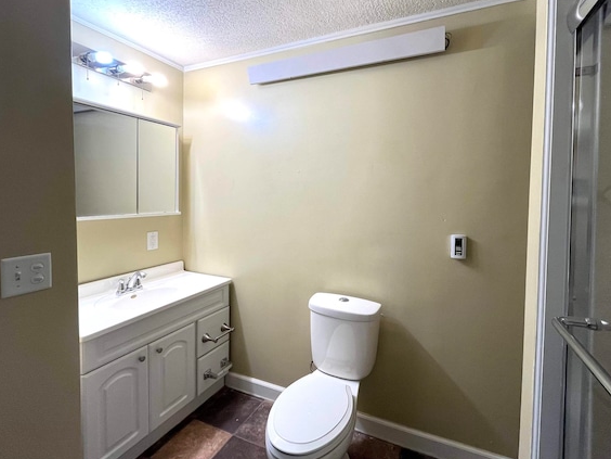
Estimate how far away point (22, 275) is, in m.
0.770
